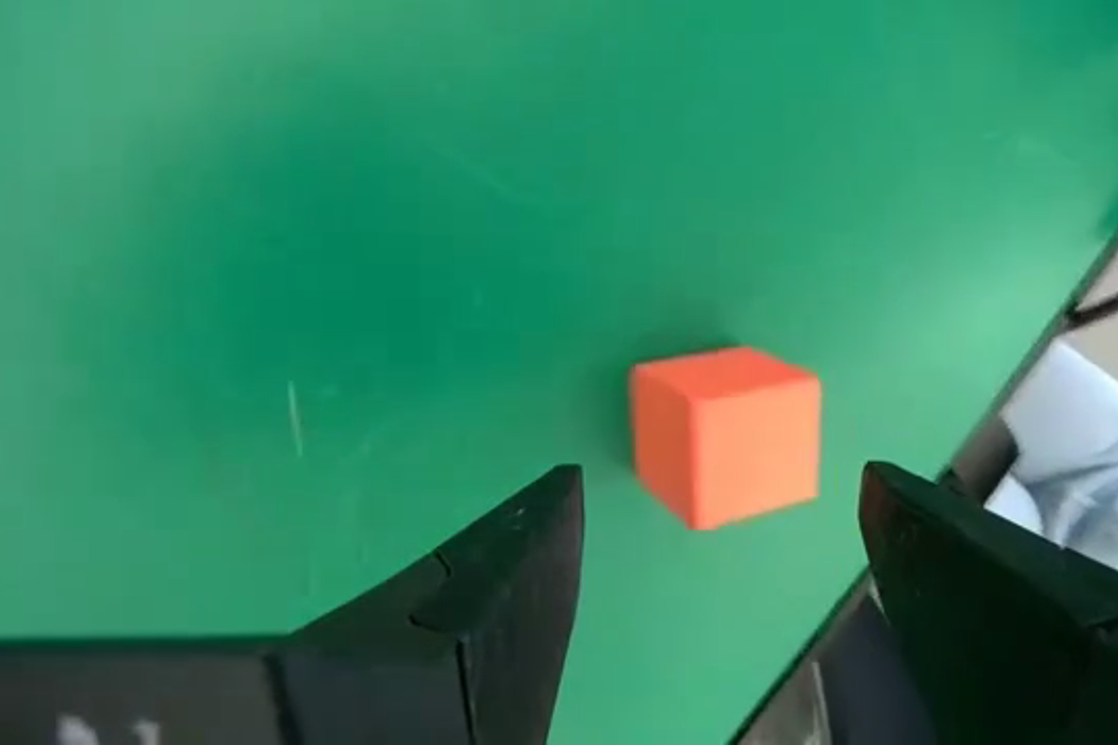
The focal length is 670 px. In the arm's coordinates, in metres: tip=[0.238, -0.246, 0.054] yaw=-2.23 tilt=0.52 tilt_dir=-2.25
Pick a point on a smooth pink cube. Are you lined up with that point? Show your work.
Smooth pink cube: pixel (727, 433)
Going straight down, the gripper lands at: (584, 389)
Gap right in the image ~ 0.016 m
Gap up in the image ~ -0.001 m
Image right, in the arm's axes = (cos(yaw), sin(yaw)) = (cos(-2.23), sin(-2.23)) = (-0.612, -0.790)
Image up, in the arm's axes = (-sin(yaw), cos(yaw)) = (0.790, -0.612)
Move = gap right * image right + gap up * image up = 0.016 * (-0.612, -0.790) + (-0.001) * (0.790, -0.612) = (-0.011, -0.012) m
New position = tip + move = (0.238, -0.246) + (-0.011, -0.012) = (0.227, -0.258) m
Length of the move = sqrt((-0.011)**2 + (-0.012)**2) = 0.016 m
Lined up (within 0.02 m)? 0.016 < 0.02, so yes
